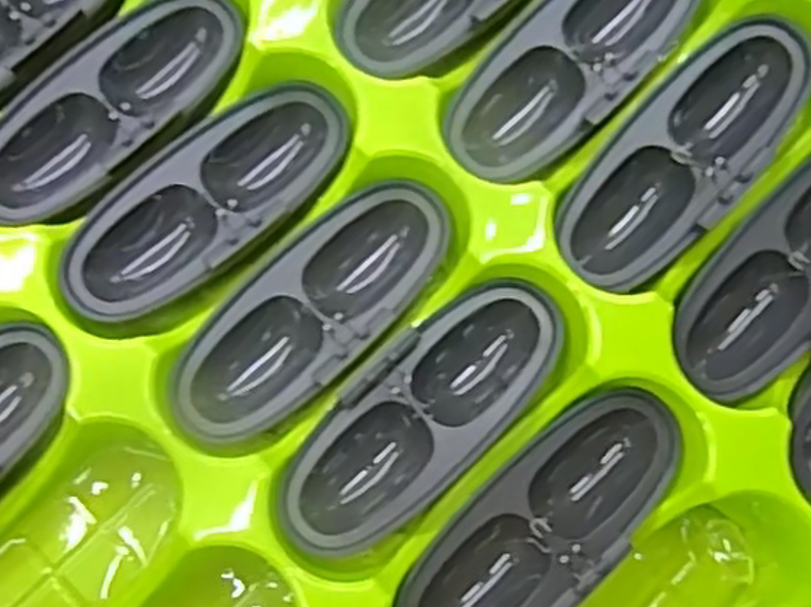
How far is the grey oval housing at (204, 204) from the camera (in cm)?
18.7
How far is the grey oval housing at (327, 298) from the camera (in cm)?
18.3
